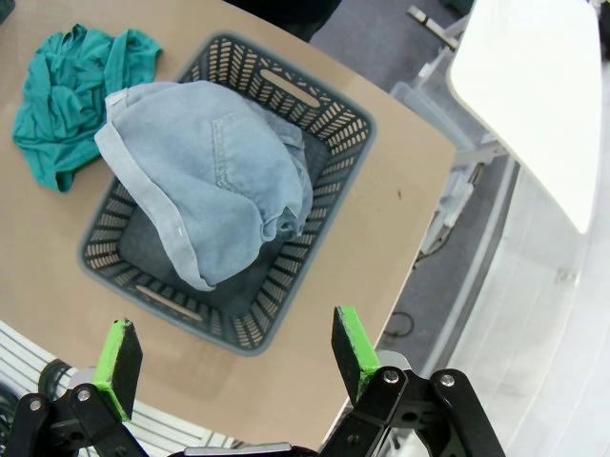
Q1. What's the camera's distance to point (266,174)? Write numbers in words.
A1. Thirty-one centimetres

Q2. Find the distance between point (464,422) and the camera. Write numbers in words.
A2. Seven centimetres

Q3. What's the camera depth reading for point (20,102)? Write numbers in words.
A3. Thirty-six centimetres

